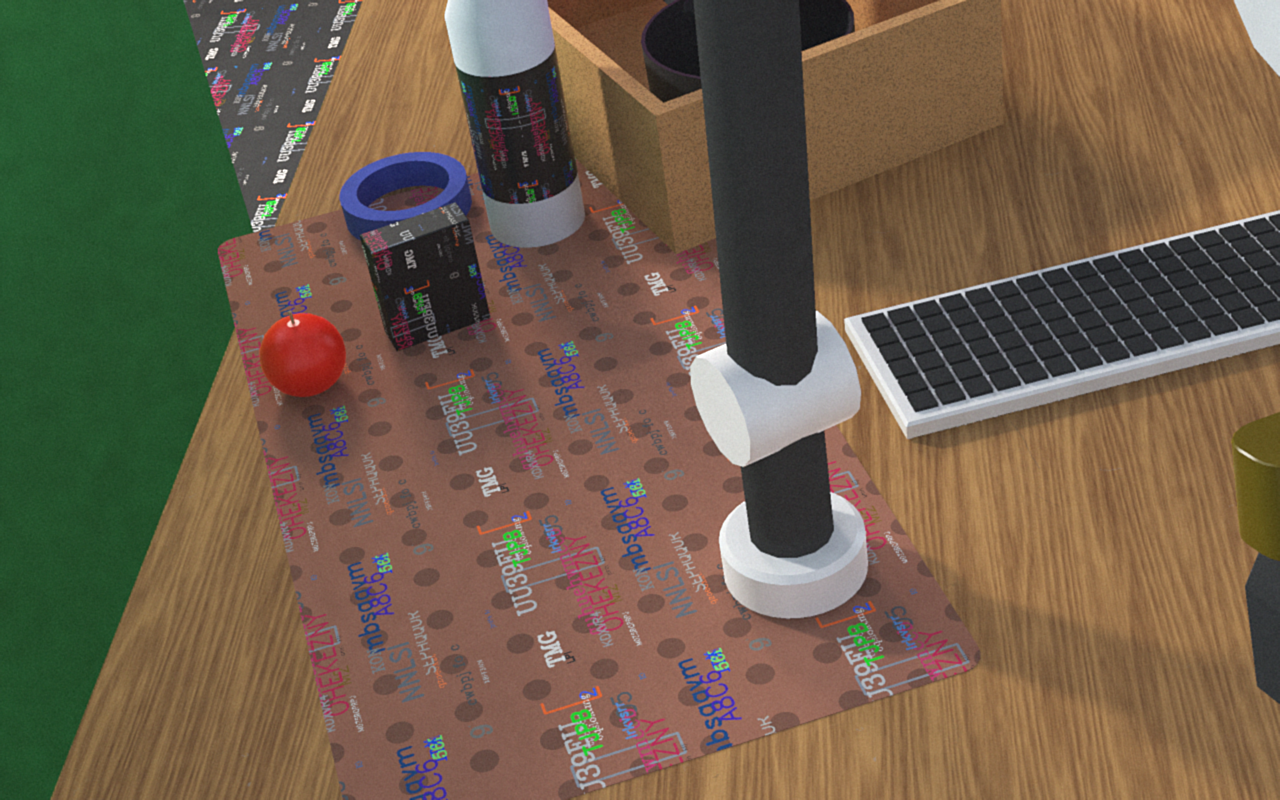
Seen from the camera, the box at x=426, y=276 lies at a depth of 4.6 feet.
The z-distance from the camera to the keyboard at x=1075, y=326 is 4.3 feet.
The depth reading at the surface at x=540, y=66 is 4.7 feet.
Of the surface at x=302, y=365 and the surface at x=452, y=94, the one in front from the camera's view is the surface at x=302, y=365.
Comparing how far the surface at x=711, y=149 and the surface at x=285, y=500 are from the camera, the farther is the surface at x=285, y=500.
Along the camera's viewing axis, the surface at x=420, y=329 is 4.7 feet out.
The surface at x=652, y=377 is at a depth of 4.4 feet.
